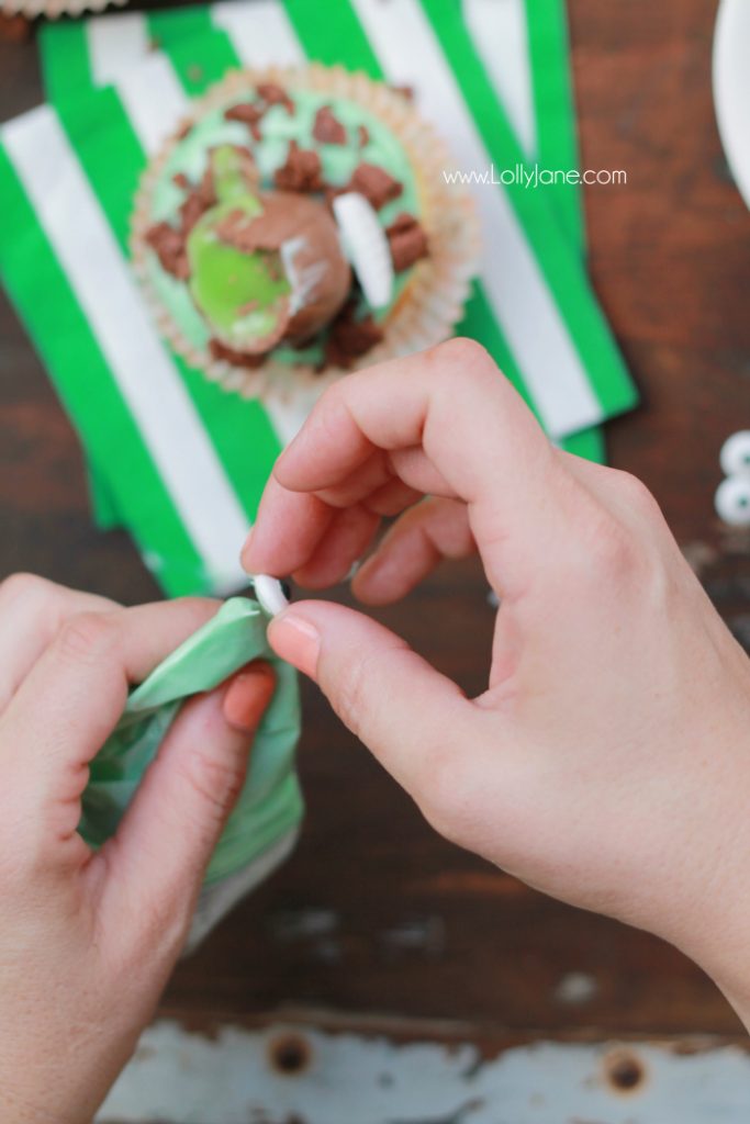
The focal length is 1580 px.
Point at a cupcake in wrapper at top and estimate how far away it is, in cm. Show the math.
Location: (300, 229)
Edges: (135, 263), (469, 199)
Apparent size = √((469 − 135)² + (263 − 199)²) = 340 px
Actual size ≈ 6.9 cm
Distance from the camera = focal length × actual size / apparent size = 1580 × 6.9 / 340 = 32.1 cm
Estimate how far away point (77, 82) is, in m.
0.34
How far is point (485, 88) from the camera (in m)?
0.33
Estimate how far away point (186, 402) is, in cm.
34.1
